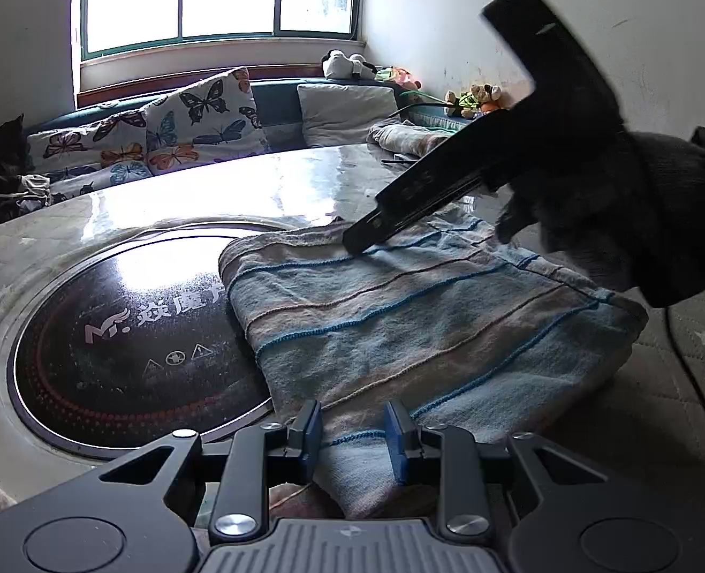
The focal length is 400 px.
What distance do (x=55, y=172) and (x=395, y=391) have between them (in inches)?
71.55

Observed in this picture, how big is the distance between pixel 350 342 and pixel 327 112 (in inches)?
80.49

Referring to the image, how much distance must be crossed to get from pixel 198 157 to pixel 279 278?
5.450ft

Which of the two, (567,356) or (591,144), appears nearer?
(591,144)

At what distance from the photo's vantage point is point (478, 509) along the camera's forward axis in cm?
6.2

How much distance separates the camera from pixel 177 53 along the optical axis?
208.5 cm

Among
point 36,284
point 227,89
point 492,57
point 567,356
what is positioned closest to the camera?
point 567,356

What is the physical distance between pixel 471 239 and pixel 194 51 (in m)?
2.648

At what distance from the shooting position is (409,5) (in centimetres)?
223.3

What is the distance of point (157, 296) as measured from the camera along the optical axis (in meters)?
0.266

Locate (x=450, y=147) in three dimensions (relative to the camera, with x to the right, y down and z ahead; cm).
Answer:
(4.5, -6.5, 17.4)

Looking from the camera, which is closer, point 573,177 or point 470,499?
point 470,499

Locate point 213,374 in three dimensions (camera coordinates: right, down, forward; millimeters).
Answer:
(-77, 48, 207)

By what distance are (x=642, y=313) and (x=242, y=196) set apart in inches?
15.73

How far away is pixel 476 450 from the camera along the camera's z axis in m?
0.088

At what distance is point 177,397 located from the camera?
191mm

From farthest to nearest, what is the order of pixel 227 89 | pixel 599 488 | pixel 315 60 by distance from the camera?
pixel 315 60
pixel 227 89
pixel 599 488

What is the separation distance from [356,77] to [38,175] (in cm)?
178.5

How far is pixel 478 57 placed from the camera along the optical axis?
1.957m

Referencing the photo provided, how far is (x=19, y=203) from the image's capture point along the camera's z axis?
103.3cm

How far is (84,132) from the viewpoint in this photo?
1.380 m

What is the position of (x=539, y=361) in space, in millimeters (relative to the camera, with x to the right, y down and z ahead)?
(95, 37, 184)

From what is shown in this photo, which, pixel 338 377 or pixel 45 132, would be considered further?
pixel 45 132
